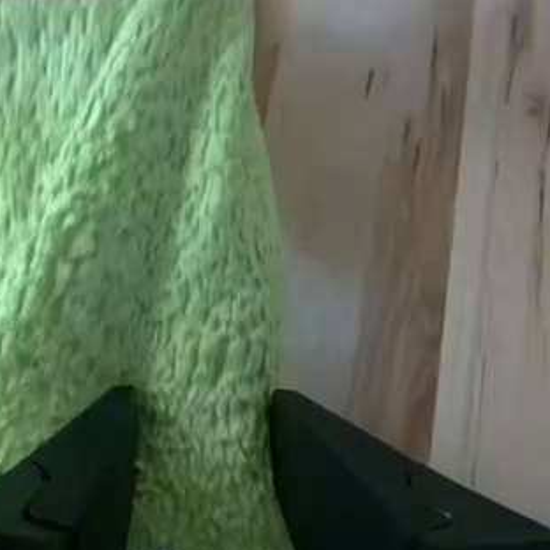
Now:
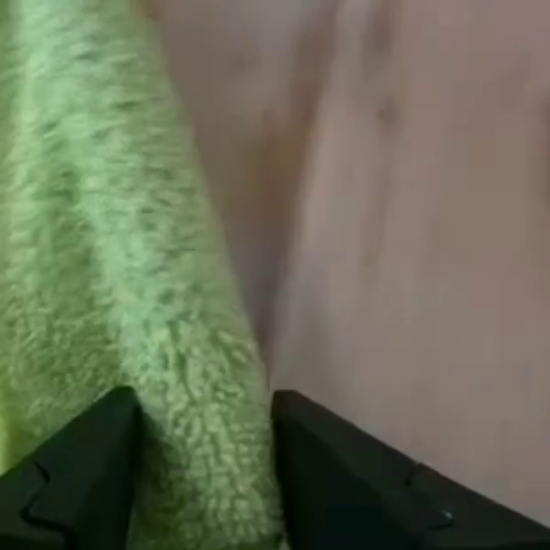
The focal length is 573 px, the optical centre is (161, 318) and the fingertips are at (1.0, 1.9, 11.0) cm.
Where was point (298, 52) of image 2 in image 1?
[433, 50]
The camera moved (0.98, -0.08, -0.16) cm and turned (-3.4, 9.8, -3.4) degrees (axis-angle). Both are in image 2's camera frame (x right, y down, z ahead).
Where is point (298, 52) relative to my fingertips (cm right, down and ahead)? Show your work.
In image 1: (433, 50)
Lens distortion: small
With the camera's turn undone = (433, 50) rotated by (3.4, -9.8, 3.4) degrees = (342, 40)
Disparity in x = 342 − 298 = 44 px
Pixels from centre = 342 − 161 = 181 px
Depth = (focal length × move right − pixels from centre × move ahead) ÷ disparity = (573 × 0.98 − 181 × (-0.16)) ÷ 44 = (561.54 − (-28.96)) ÷ 44 = 590.5 ÷ 44 = 13.4 cm
Right of the camera = (x − centre x) × depth ÷ focal length = (298 − 161) × 13.4 ÷ 573 = 3.2 cm
Down from the camera = (y − centre y) × depth ÷ focal length = (52 − 318) × 13.4 ÷ 573 = -6.2 cm
Offset = (right, down, depth) − fingertips = (3.2, -6.2, 13.4) − (1.0, 1.9, 11.0) = (2.2, -8.1, 2.4) cm
Between the fingers? no
